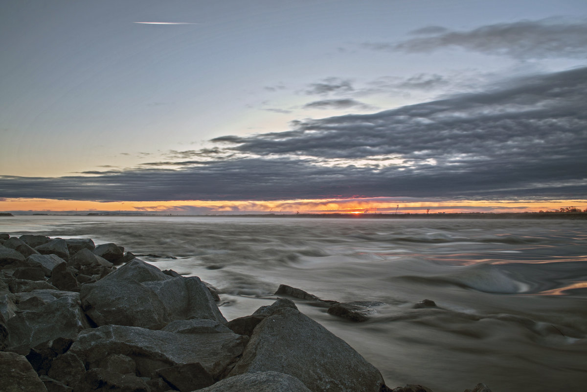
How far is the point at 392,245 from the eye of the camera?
71.4 feet

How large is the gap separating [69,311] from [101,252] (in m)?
8.19

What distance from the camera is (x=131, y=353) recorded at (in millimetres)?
3209

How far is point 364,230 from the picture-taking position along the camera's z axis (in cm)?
3666

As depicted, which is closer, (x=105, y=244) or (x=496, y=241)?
(x=105, y=244)

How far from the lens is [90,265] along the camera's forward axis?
9094 millimetres

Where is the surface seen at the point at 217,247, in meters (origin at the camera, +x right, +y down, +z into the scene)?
(-3.83, 2.58, 17.94)

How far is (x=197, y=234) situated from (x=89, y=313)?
2163cm

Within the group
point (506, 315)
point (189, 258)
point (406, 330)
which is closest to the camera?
point (406, 330)

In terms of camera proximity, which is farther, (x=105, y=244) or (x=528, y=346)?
(x=105, y=244)

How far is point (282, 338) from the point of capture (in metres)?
3.20

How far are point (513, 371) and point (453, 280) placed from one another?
6.11 meters

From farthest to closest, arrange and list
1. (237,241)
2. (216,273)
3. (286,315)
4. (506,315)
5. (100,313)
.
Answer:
(237,241)
(216,273)
(506,315)
(100,313)
(286,315)

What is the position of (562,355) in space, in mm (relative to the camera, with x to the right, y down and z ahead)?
(3532, 2095, 4668)

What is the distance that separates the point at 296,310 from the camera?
362 cm

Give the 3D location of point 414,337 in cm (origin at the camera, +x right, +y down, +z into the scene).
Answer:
(178, 209, 525)

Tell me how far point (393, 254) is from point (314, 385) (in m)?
14.8

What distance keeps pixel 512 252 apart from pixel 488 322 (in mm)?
13233

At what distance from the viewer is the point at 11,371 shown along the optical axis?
243 centimetres

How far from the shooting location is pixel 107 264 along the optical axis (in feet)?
32.8

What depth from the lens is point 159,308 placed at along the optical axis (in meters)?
4.66

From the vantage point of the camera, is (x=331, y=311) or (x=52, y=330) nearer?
(x=52, y=330)

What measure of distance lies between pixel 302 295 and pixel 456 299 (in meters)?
3.49
